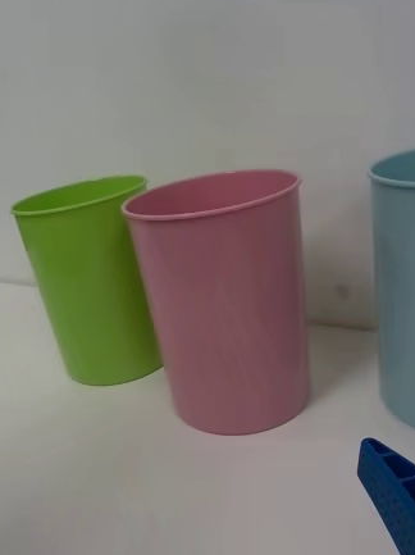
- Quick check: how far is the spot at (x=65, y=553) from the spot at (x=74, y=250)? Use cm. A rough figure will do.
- About 29 cm
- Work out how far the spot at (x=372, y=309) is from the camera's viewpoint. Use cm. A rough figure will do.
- About 62 cm
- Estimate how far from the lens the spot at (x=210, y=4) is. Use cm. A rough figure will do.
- About 57 cm
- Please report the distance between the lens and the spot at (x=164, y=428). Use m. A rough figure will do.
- About 0.50 m
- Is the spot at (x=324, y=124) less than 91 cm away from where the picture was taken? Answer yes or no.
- Yes
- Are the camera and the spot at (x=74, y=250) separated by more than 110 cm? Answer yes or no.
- No
